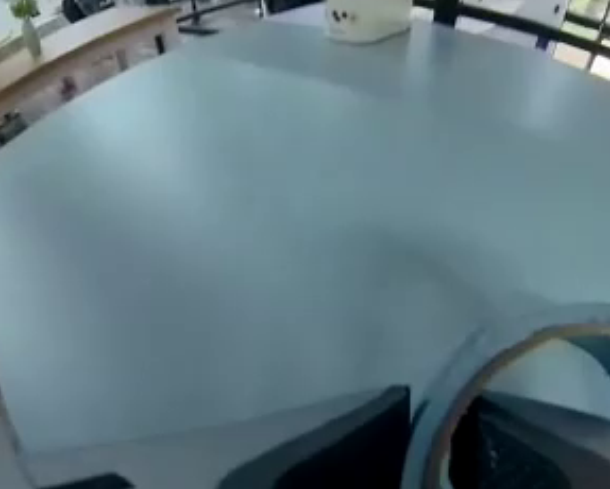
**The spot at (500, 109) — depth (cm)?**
30.8 centimetres.

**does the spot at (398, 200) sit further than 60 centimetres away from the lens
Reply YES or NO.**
NO.

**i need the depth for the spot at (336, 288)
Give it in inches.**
8.0 inches.

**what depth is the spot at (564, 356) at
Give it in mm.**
138 millimetres.

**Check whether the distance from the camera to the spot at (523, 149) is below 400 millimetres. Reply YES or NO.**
YES.

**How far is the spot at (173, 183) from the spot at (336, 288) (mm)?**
187 millimetres.

